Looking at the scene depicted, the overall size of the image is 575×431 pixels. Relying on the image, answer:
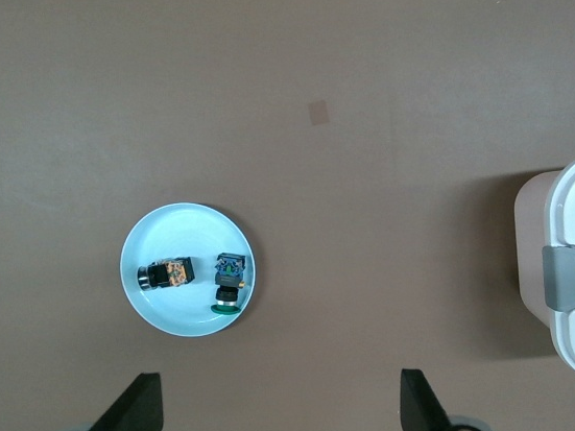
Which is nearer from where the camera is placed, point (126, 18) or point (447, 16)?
point (447, 16)

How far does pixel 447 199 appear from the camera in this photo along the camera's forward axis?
20.76 inches

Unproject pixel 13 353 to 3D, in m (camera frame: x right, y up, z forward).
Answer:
(-0.404, -0.203, 0.608)

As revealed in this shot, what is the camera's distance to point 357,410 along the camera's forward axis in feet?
1.854

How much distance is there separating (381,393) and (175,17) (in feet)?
1.917

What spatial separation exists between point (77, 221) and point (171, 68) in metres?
0.250

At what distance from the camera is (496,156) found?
51.6 centimetres

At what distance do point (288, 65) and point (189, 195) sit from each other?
0.219 meters

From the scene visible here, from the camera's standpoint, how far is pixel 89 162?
571mm

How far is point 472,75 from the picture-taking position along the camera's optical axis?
0.511 m

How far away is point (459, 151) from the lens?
1.707 feet

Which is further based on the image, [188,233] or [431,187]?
[188,233]

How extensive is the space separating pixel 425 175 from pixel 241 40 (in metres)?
0.299

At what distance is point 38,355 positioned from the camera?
60.5 centimetres

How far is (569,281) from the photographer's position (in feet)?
1.219

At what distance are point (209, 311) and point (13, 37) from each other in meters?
0.455

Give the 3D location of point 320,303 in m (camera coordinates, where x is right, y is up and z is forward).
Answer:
(0.047, -0.122, 0.557)

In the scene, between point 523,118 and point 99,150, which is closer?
point 523,118

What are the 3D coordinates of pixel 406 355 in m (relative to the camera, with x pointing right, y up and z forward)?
(0.166, -0.195, 0.551)

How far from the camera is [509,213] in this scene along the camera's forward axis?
0.520 metres

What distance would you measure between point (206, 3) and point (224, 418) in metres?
0.575
